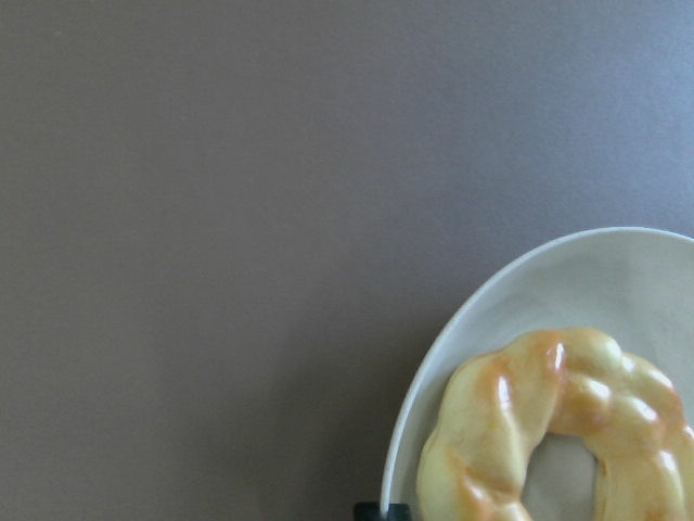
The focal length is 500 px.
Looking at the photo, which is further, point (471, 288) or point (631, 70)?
point (631, 70)

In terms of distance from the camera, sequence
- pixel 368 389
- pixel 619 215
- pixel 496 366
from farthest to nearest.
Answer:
pixel 619 215 > pixel 368 389 > pixel 496 366

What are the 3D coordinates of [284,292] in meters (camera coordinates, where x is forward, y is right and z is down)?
(0.176, -0.022, 0.010)

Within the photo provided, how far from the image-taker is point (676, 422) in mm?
164

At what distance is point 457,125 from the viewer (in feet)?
0.664

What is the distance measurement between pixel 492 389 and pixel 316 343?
6.1 cm

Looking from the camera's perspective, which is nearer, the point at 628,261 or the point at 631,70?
the point at 628,261

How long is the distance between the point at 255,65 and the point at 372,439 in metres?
0.141

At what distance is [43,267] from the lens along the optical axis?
158 millimetres

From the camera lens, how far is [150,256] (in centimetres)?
16.6

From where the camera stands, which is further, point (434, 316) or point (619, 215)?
point (619, 215)

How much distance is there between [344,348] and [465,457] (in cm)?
5.5

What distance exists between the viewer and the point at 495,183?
203 millimetres

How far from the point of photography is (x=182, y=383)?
0.163m

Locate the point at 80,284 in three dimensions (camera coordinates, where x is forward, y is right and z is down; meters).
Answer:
(0.160, -0.085, 0.007)

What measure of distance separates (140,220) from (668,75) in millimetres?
241

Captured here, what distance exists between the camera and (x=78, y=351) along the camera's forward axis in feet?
0.516

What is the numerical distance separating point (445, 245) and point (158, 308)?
0.346 feet

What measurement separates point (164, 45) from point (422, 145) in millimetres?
101

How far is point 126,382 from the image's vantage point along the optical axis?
0.159 meters

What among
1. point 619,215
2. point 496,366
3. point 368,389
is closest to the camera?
point 496,366

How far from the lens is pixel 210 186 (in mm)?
175

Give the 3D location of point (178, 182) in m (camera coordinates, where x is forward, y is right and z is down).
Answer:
(0.172, -0.058, -0.027)
